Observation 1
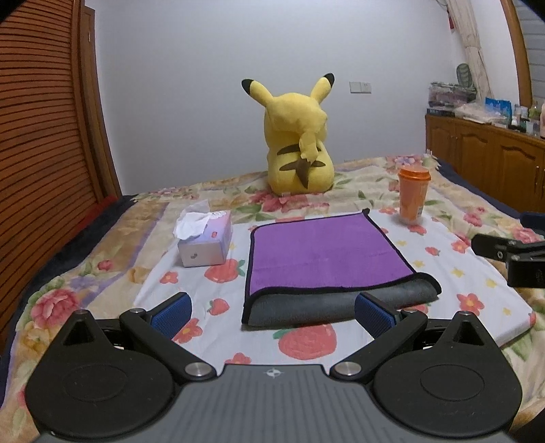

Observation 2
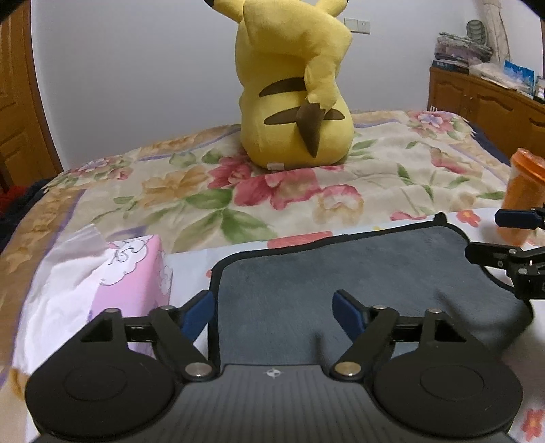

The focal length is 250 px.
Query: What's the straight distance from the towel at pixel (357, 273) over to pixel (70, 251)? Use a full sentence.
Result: The actual distance between the towel at pixel (357, 273) and pixel (70, 251) is close to 10.4 inches.
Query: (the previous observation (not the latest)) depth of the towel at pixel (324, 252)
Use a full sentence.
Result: The towel at pixel (324, 252) lies at roughly 19.3 inches from the camera.
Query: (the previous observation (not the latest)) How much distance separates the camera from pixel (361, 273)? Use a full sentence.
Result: Pixel (361, 273) appears at a camera distance of 16.3 inches.
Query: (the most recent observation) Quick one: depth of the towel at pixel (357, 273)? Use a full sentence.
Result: Measured from the camera, the towel at pixel (357, 273) is 9.1 inches away.
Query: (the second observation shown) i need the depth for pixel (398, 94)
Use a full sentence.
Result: From the lens, pixel (398, 94) is about 53.3 inches away.
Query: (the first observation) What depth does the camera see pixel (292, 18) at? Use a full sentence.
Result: In camera coordinates, pixel (292, 18) has a depth of 51.2 inches.
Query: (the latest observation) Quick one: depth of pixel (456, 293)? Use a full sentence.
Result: Looking through the camera, pixel (456, 293) is about 7.5 inches away.
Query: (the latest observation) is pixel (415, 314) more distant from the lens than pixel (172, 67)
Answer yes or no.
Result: No.
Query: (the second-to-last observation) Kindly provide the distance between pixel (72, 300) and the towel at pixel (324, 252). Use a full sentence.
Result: Pixel (72, 300) and the towel at pixel (324, 252) are 20.4 inches apart.
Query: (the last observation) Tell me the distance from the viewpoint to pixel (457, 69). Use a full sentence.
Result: Measured from the camera, pixel (457, 69) is 39.8 inches away.
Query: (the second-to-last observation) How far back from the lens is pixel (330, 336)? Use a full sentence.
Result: The camera sees pixel (330, 336) at a depth of 12.2 inches.
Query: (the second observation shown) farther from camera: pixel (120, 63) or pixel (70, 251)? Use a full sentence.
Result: Between pixel (120, 63) and pixel (70, 251), the one lying at greater depth is pixel (120, 63).
